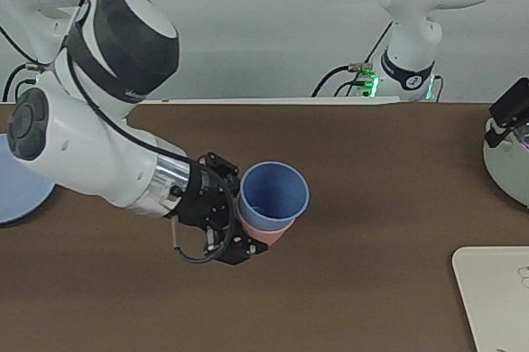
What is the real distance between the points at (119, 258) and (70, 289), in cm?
10.0
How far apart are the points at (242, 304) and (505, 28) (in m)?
1.495
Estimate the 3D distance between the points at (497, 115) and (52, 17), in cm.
94.1
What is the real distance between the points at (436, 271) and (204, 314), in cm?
42.5
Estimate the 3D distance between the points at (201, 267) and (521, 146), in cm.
62.7
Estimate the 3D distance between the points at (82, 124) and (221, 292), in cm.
52.0
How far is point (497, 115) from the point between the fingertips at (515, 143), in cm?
10.2
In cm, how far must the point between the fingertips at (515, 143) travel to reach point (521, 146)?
32.5
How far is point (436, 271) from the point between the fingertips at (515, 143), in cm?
33.6
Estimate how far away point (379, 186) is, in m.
1.113
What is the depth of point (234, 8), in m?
1.770
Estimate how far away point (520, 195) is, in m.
1.062
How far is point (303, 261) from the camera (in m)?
1.012
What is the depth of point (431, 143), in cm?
117.7
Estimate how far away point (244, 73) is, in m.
1.997
